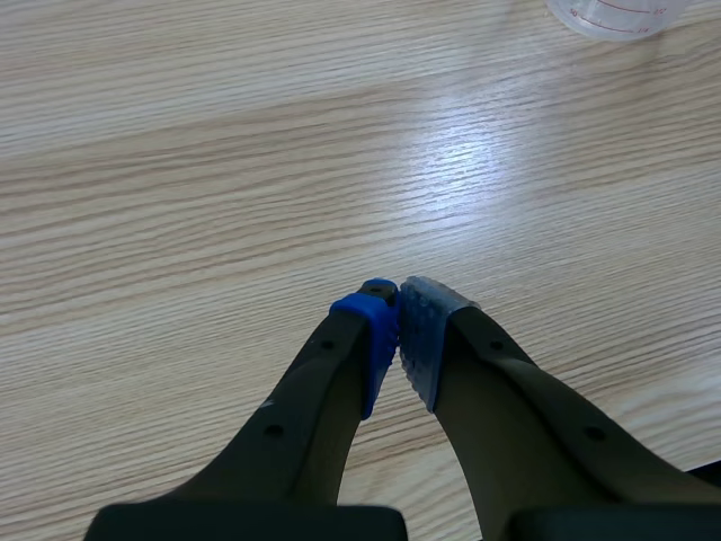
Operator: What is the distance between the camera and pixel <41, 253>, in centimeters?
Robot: 18.7 centimeters
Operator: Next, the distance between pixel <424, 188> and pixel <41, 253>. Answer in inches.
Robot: 6.6 inches
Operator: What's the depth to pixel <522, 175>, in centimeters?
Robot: 20.6 centimeters
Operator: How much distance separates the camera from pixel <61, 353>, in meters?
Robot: 0.177 meters
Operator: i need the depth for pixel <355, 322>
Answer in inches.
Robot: 3.9 inches
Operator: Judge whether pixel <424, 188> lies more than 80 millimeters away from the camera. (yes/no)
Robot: Yes
